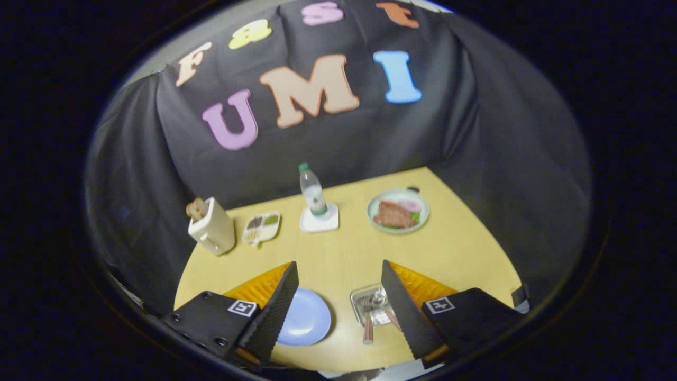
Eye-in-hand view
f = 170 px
Does the gap between the lens and pixel 450,148 exceed 60 inches? Return a boolean. false
Need the farther of pixel 318,201 and pixel 399,232 from the camera. pixel 318,201
What's the depth to pixel 445,239? (in inches) approximately 16.5 inches
i need the depth for pixel 295,225
(in inches) approximately 24.5 inches
Give me the depth of pixel 394,88. (in inches) approximately 20.8 inches
